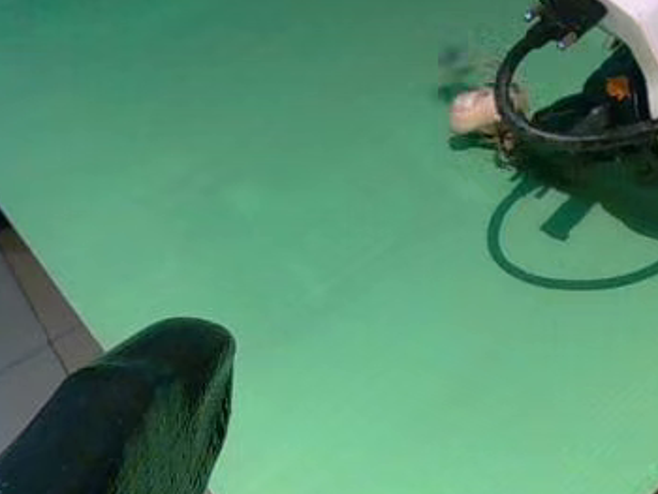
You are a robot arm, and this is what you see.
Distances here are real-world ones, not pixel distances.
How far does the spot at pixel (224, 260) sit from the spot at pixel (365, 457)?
~13.0 cm
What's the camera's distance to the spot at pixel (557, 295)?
~34.1 cm
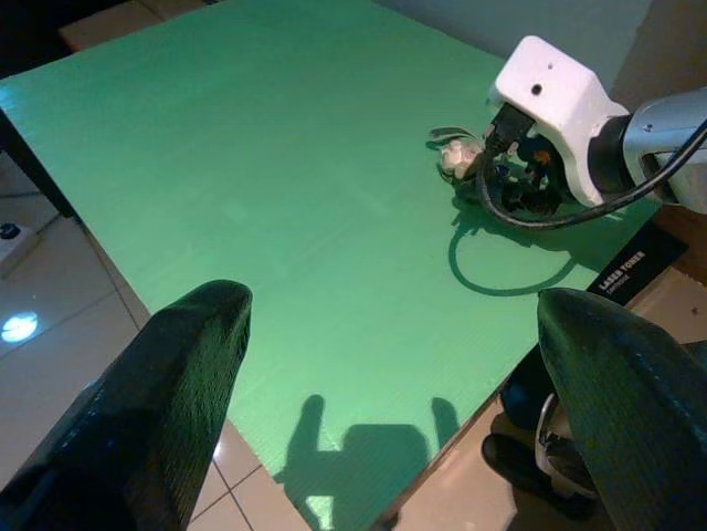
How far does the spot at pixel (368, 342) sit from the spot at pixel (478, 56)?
~39.3 cm
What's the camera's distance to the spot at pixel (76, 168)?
~41.3 cm
